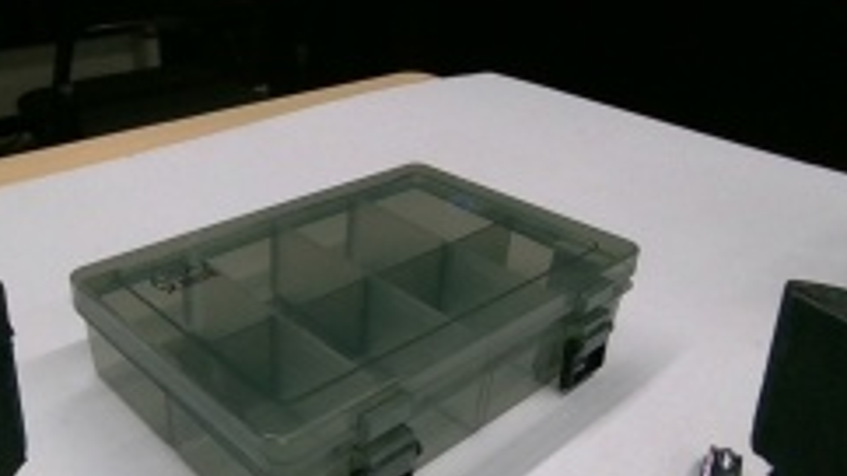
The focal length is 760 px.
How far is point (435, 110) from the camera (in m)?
0.636
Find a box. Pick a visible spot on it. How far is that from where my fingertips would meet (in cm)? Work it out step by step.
Where the fingertips would meet: pixel (404, 359), depth ~ 11.4 cm
Box: pixel (274, 341), depth ~ 28.5 cm
Forward = object depth - fingertip depth = 28.5 - 11.4 = 17.1 cm
Right of the fingertips ~ -3.4 cm
Down from the fingertips ~ 0.5 cm
Total distance = sqrt(forward**2 + right**2 + down**2) = sqrt(17.1**2 + (-3.4)**2 + 0.5**2) = 17.4 cm
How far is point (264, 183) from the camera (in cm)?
48.7
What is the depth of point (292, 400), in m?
0.226
